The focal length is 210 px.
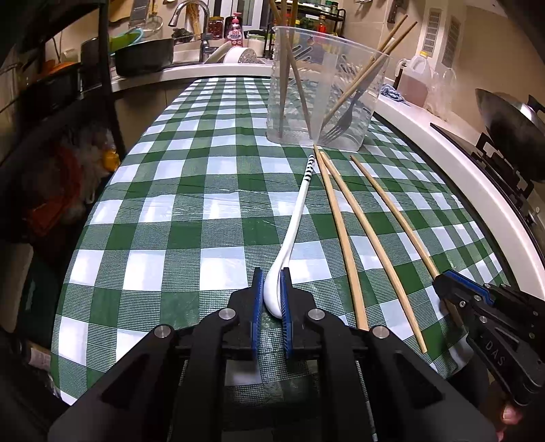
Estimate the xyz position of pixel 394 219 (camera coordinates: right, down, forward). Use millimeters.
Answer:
(122, -2, 187)

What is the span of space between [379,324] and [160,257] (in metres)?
0.157

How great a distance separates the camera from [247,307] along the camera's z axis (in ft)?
0.277

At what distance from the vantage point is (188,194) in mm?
176

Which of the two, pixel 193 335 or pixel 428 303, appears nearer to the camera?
pixel 193 335

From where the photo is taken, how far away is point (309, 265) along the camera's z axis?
0.469 ft

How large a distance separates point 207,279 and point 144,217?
0.270ft

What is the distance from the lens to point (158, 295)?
0.371 ft

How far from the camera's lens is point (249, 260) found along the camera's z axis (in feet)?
0.460

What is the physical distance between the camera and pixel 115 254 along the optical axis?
0.126 m

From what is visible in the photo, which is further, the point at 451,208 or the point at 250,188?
the point at 451,208

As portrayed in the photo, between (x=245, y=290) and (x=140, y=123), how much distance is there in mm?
812

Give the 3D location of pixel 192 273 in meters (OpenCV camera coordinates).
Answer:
(-0.053, 0.035, 0.128)

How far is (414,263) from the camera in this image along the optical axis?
0.152 m

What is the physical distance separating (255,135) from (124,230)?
7.88 inches

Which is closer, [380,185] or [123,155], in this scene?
[380,185]

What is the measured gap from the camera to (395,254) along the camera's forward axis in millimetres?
157
